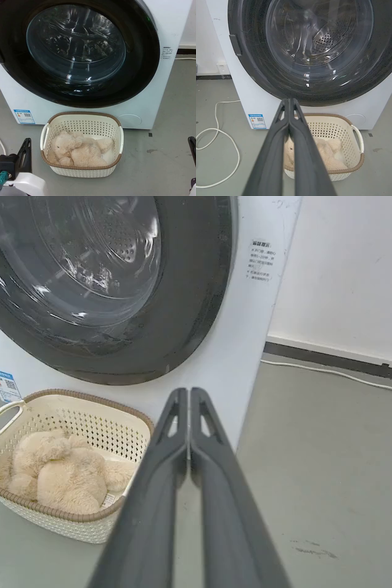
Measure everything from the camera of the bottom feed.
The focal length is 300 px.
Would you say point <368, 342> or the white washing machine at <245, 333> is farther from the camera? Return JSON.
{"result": "point <368, 342>"}

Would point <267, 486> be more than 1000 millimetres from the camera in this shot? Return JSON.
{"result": false}

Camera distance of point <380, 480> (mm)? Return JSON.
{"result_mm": 720}

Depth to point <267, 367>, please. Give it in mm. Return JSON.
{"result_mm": 1022}

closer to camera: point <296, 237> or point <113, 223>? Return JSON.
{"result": "point <113, 223>"}

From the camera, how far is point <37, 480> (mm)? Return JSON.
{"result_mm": 551}

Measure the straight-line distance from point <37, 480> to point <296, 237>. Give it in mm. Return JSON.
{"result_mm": 859}

